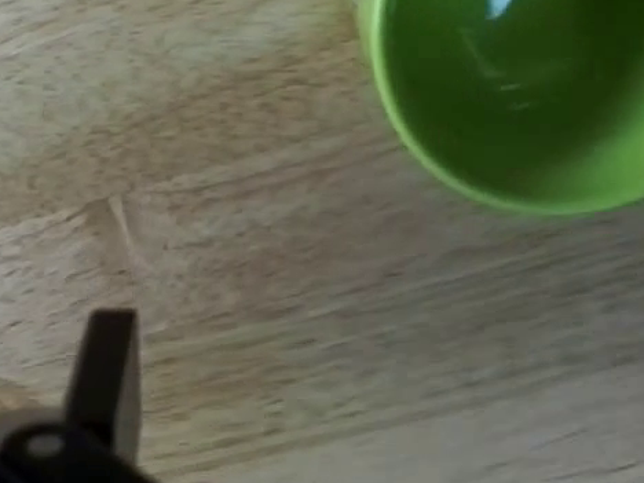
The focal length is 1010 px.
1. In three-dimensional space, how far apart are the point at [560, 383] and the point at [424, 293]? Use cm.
Around 6 centimeters.
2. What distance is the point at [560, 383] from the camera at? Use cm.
Around 35 centimeters.
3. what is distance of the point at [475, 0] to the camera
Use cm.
Approximately 29 centimeters.
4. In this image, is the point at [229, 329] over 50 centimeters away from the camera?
no
